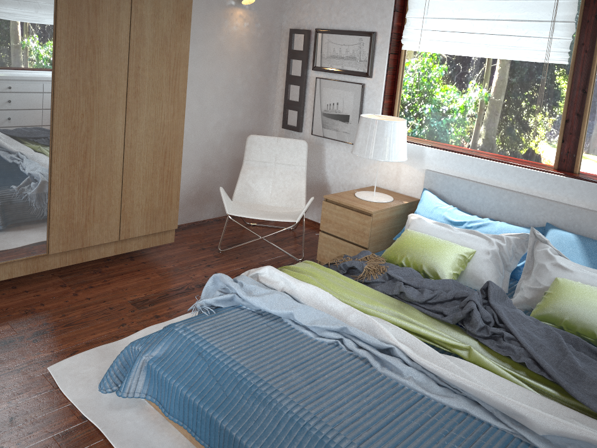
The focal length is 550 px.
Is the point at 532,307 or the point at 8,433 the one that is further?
the point at 532,307

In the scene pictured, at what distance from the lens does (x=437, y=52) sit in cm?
393

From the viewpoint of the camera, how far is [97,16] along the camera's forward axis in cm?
298

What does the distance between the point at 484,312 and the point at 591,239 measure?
1183 mm

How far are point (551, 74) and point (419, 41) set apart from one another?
0.98 metres

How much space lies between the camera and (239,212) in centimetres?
403

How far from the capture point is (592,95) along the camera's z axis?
10.9ft

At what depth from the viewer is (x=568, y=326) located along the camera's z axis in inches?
108

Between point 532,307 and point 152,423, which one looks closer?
point 152,423

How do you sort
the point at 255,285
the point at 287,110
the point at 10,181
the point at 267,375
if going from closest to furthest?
1. the point at 267,375
2. the point at 255,285
3. the point at 10,181
4. the point at 287,110

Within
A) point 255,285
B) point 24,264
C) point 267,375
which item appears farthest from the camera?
point 24,264

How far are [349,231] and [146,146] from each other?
147 centimetres

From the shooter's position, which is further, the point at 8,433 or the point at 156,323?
the point at 156,323

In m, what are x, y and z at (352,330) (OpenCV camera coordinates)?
(0.22, 0.44, 2.43)

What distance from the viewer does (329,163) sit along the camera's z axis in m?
4.69

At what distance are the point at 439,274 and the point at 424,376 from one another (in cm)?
98

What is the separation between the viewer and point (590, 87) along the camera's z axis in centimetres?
331

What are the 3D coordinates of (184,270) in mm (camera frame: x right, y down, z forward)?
(-761, 299, 3788)

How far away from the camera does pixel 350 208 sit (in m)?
3.83

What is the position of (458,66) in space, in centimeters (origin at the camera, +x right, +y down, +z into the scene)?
(116, -114, 388)

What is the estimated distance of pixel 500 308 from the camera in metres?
2.56

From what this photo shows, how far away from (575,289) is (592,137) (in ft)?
3.70

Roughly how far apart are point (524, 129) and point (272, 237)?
207 centimetres
